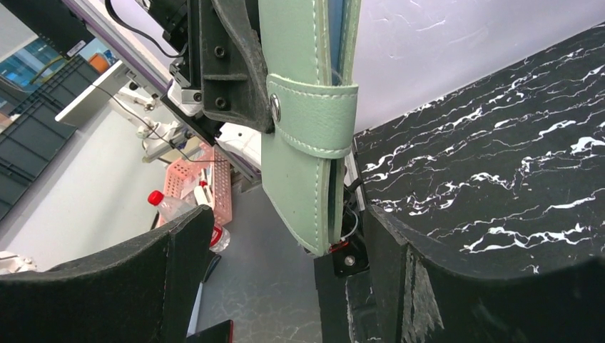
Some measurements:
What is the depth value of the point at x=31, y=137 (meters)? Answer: 2.022
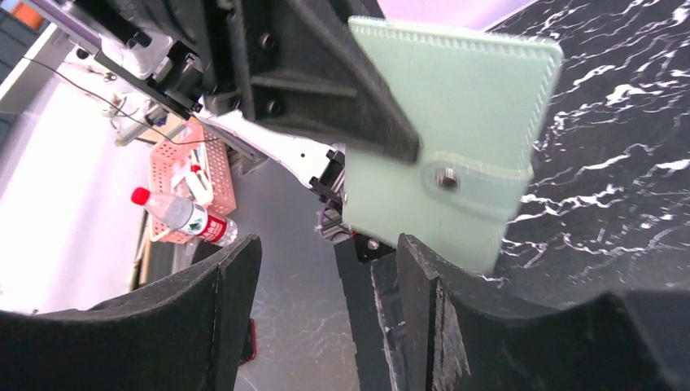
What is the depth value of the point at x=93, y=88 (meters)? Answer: 1.088
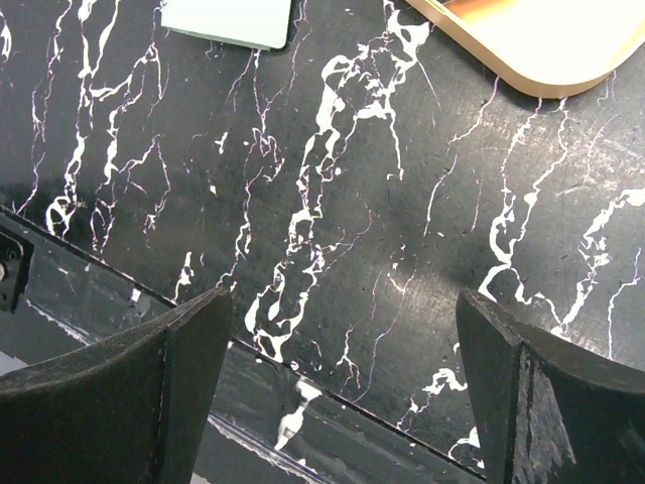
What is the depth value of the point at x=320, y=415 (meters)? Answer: 0.317
